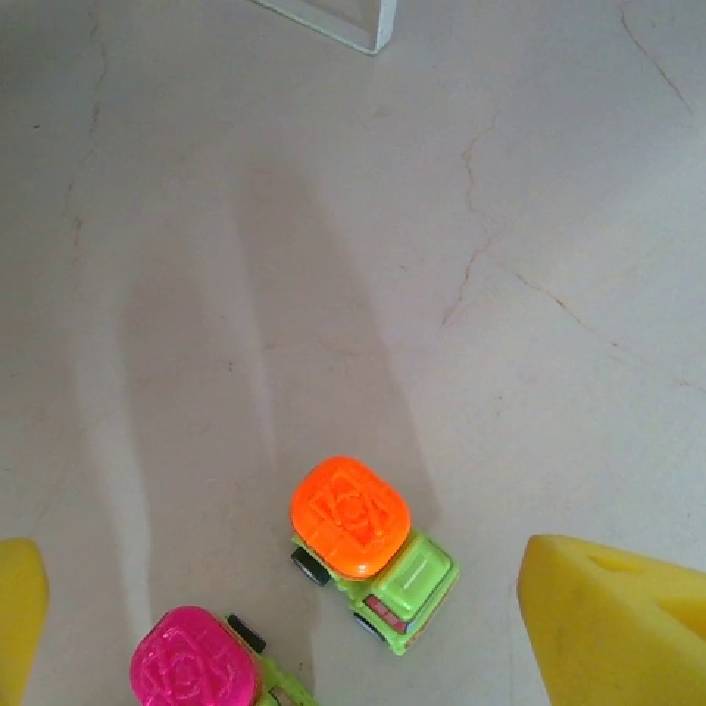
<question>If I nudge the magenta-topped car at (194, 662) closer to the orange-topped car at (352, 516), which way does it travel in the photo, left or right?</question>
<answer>right</answer>
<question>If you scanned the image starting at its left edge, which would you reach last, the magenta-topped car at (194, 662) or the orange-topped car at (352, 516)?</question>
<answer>the orange-topped car</answer>
